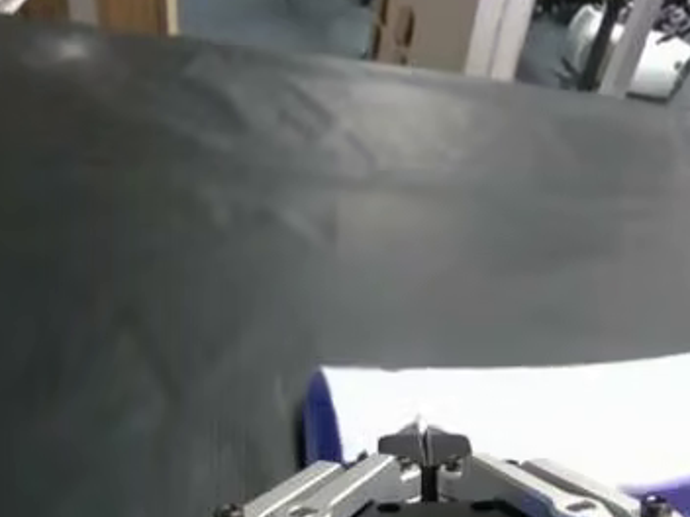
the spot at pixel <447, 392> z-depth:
29.6cm
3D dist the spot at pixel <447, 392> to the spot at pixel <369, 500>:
12.7cm
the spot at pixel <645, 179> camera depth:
50.9cm
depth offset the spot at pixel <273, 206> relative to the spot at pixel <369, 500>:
23.1cm
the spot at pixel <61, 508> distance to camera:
24.0cm
